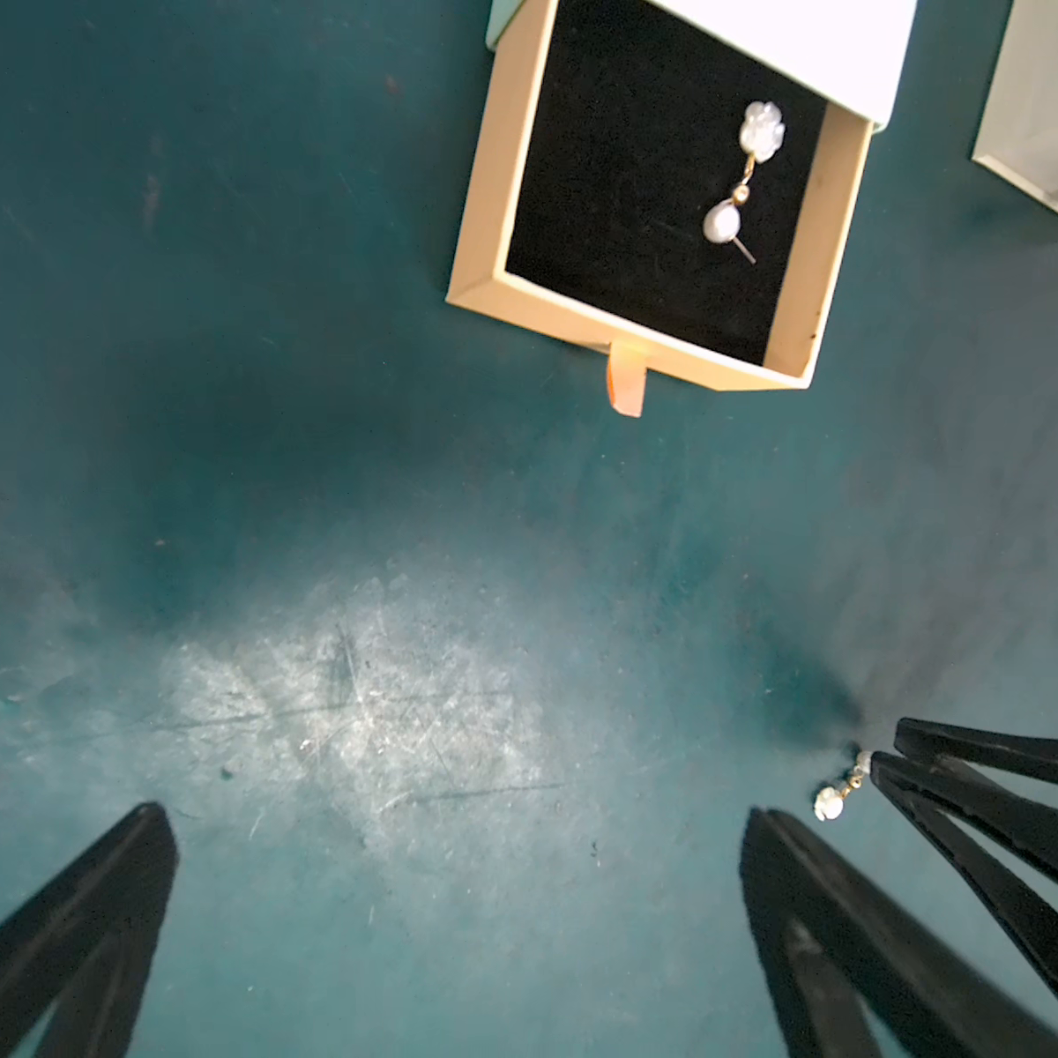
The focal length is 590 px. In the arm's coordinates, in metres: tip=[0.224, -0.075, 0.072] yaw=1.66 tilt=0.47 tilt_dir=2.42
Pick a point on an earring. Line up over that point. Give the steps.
Earring: pixel (764, 130)
Going straight down, the gripper lands at: (379, 685)
Gap right in the picture ≈ 0.090 m
Gap up in the picture ≈ 0.128 m
Picture right, in the arm's axes = (cos(yaw), sin(yaw)) = (cos(1.66), sin(1.66)) = (-0.089, 0.996)
Picture up, in the arm's axes = (-sin(yaw), cos(yaw)) = (-0.996, -0.089)
Move = gap right × picture right + gap up × picture up = 0.090 × (-0.089, 0.996) + 0.128 × (-0.996, -0.089) = (-0.135, 0.078) m
New position = tip + move = (0.224, -0.075) + (-0.135, 0.078) = (0.089, 0.003) m
Distance to move = √((-0.135)² + 0.078²) = 0.156 m
Lined up to begin with (within 0.02 m)? 0.156 ≥ 0.02, so no
